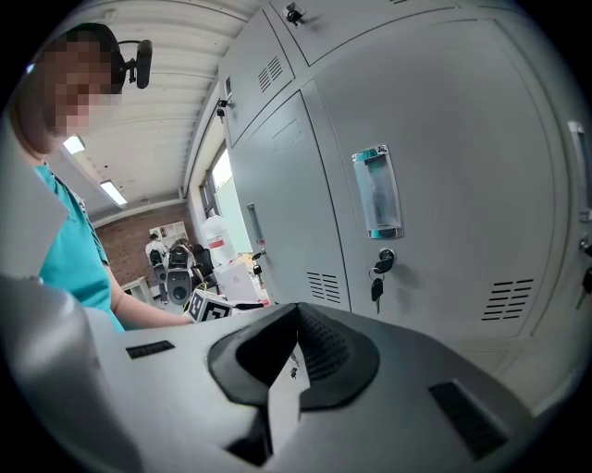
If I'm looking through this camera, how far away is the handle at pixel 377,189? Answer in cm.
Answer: ~14.6 centimeters
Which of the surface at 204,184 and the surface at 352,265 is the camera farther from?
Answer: The surface at 204,184
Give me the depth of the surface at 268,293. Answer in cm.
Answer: ~42.3 centimeters
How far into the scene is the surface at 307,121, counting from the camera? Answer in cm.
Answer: ~17.6 centimeters
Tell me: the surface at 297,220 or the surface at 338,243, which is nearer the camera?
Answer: The surface at 338,243
